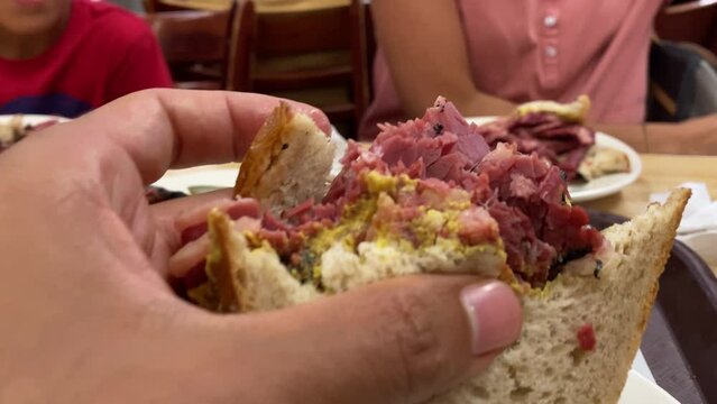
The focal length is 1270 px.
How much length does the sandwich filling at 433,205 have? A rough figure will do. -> approximately 9 centimetres
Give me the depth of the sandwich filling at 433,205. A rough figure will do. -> approximately 28 centimetres
